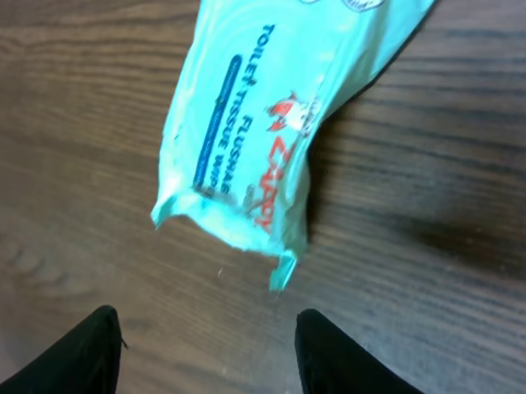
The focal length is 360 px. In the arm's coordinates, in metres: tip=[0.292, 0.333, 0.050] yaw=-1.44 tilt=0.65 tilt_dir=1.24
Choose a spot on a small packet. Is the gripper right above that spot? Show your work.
Small packet: at (286, 55)
Where the gripper would land: (278, 275)
Offset right in the image ≈ 0.005 m
Offset up in the image ≈ 0.074 m
Image right, in the arm's axes = (cos(yaw), sin(yaw)) = (cos(-1.44), sin(-1.44)) = (0.130, -0.991)
Image up, in the arm's axes = (-sin(yaw), cos(yaw)) = (0.991, 0.130)
Move = offset right · image right + offset up · image up = 0.005 · (0.130, -0.991) + 0.074 · (0.991, 0.130) = (0.074, 0.005) m
Goal = tip + move = (0.292, 0.333) + (0.074, 0.005) = (0.366, 0.338) m
Distance to move = √(0.074² + 0.005²) = 0.074 m
Lined up (within 0.02 m)? 0.074 ≥ 0.02, so no
